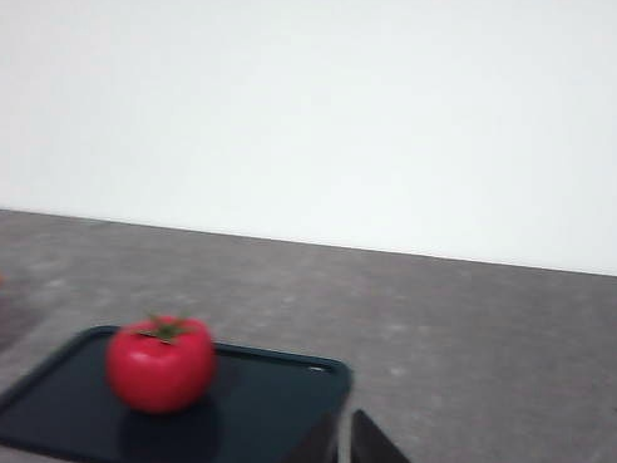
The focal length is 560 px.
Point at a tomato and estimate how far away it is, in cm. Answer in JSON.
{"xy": [159, 359], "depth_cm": 41.4}
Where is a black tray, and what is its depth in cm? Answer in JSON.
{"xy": [265, 397], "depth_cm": 47.0}
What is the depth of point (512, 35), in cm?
63.3
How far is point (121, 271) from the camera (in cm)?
68.8
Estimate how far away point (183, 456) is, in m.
0.405
